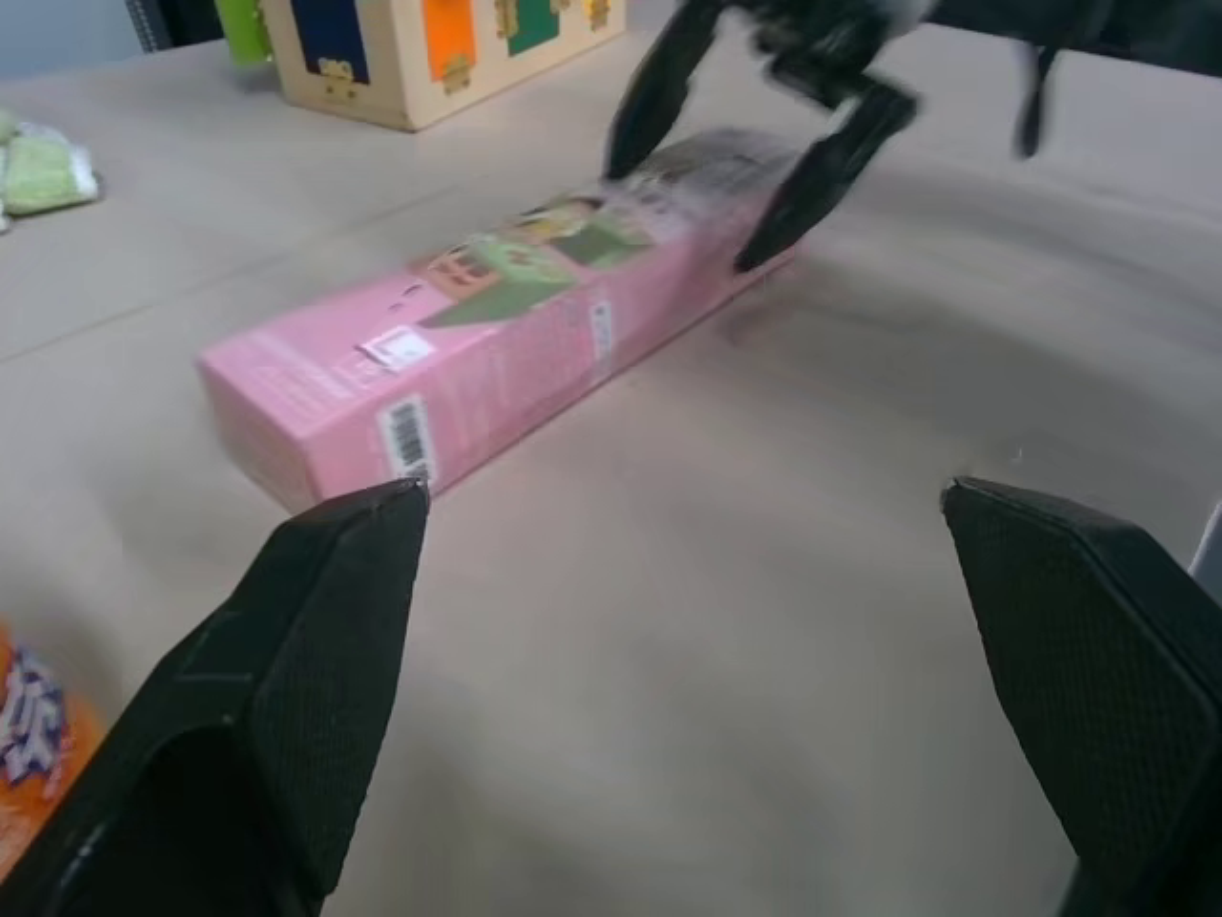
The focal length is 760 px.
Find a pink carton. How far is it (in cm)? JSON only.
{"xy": [422, 371], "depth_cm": 20.7}
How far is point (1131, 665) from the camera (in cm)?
6.3
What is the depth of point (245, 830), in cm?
6.1
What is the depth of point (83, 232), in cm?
37.5
